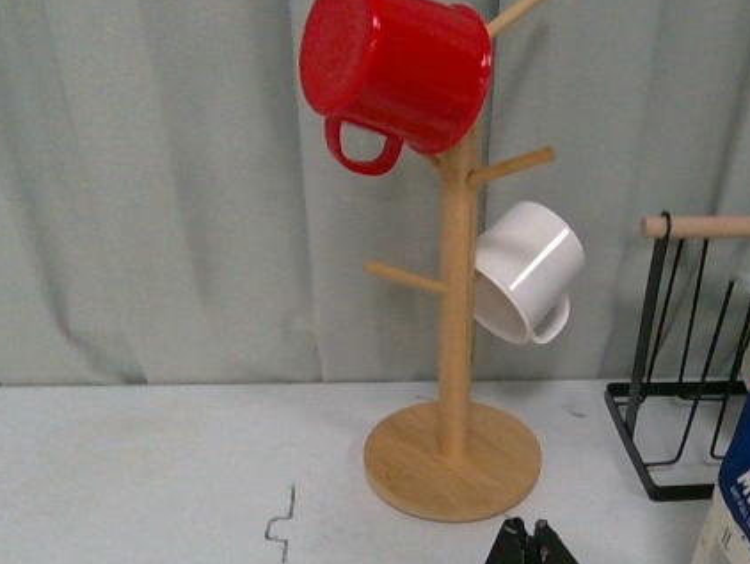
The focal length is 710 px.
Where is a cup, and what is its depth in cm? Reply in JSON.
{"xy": [395, 63], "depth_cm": 31.2}
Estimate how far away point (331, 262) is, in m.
0.509
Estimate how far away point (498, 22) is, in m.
0.373
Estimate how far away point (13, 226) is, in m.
0.485
